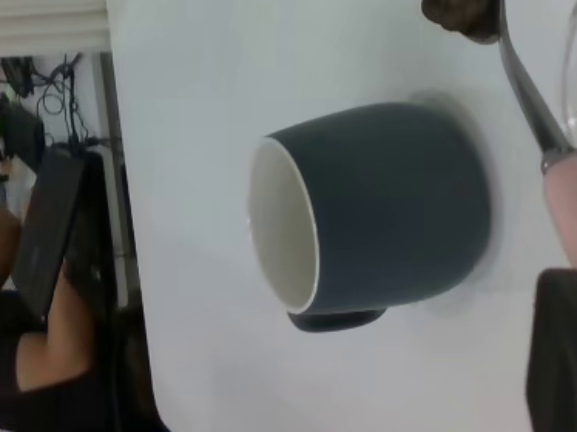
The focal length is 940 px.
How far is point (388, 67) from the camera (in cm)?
48.5
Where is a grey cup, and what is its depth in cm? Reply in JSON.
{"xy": [369, 207], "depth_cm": 38.8}
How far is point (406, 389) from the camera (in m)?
0.513
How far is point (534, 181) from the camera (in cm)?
38.9
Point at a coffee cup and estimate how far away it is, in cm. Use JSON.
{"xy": [400, 205], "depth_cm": 39.4}
